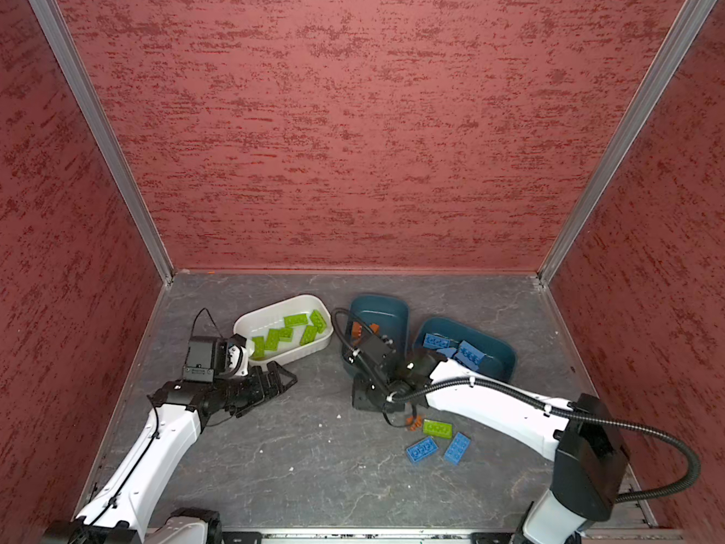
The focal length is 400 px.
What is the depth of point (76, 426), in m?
0.848
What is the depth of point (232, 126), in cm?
92.5
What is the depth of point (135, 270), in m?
1.102
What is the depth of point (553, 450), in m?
0.471
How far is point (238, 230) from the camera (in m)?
1.161
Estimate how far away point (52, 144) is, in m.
0.782
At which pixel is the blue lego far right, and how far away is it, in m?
(459, 446), 0.875 m
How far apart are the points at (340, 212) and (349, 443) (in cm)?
61.2
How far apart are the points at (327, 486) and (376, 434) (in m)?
0.159
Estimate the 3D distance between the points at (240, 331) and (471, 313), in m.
0.656
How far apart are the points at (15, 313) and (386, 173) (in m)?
0.838
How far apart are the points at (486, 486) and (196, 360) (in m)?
0.652
